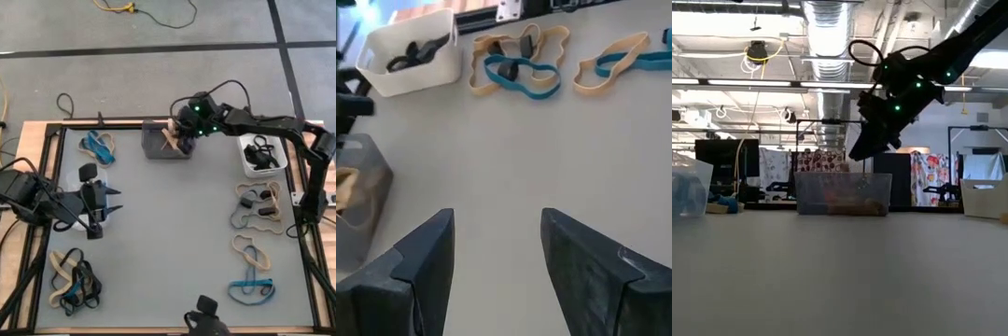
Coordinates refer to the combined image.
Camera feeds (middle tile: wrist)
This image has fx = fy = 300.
Operator: Figure out the distance from the fingertips to the basket at (369, 173). Tell me briefly.
Robot: Close to 37.2 cm.
